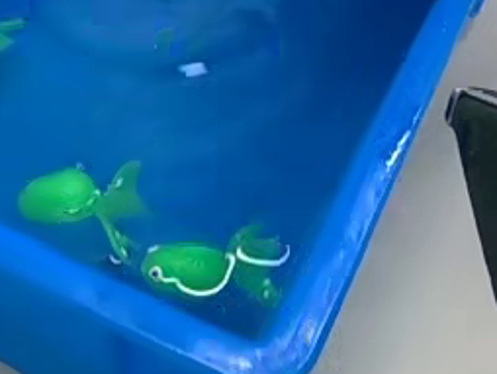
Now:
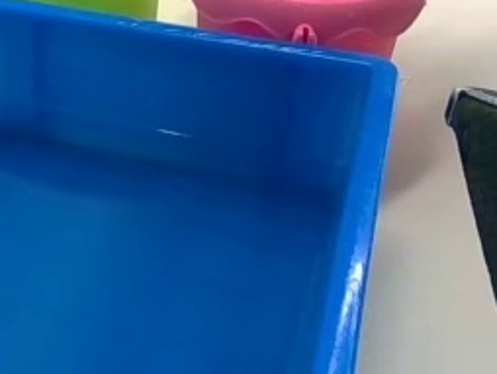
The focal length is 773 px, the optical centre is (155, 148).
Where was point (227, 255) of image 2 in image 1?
hidden
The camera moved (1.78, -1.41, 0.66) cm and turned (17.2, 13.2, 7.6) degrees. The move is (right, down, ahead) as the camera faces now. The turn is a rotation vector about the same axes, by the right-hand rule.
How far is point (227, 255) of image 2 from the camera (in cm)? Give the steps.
In image 1: hidden, so can't triangulate
Depth by eye ≈ 30.4 cm
